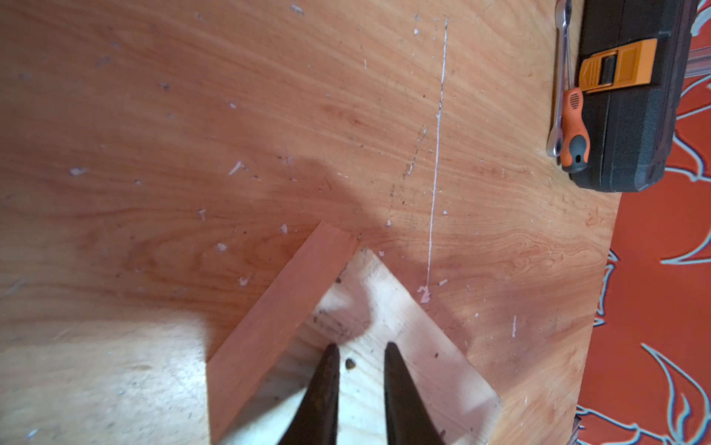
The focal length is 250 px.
Is the wrench located at (x=560, y=77) to your left, gripper-wise? Answer: no
Is the black tool case located at (x=623, y=115) to your left, gripper-wise? Answer: no
Is the orange-handled screwdriver located at (x=573, y=127) to your left, gripper-wise? Answer: no
Is the pale wooden block located at (x=404, y=304) to your left, gripper-wise? Answer: no
